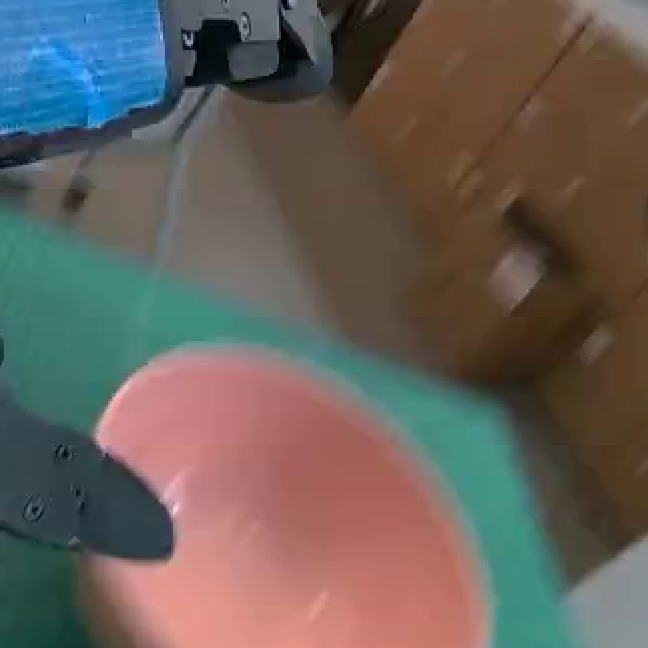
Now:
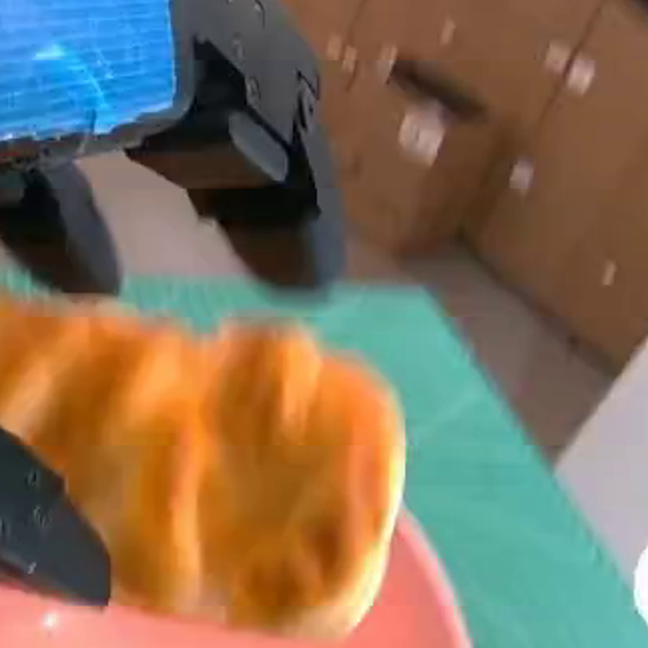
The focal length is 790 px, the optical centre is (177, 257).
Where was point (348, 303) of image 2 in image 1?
[432, 405]
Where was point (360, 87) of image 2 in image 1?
[474, 212]
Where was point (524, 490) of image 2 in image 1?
[527, 584]
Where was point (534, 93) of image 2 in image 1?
[632, 273]
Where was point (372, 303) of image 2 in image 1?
[450, 411]
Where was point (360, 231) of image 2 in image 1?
[430, 344]
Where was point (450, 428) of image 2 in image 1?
[485, 521]
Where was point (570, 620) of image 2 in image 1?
out of view
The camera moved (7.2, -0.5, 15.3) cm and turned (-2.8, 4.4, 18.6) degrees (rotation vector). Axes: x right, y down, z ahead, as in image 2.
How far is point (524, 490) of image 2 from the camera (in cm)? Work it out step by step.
In image 1: (527, 584)
Lens distortion: small
Corrected for the turn = (527, 584) rotated by (2.8, -4.4, -18.6) degrees = (528, 418)
Shift in y = 418 - 490 = -72 px
Pixels from centre = 418 - 257 = 161 px
Depth = (focal length × move down - pixels from centre × move ahead) / shift = (790 × (-0.5) - 161 × 15.3) / (-72) = (-395 - 2463.3) / (-72) = -2858.3 / (-72) = 39.7 cm
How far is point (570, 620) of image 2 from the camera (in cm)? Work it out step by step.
In image 1: out of view, so can't triangulate
Depth ≈ 34.3 cm
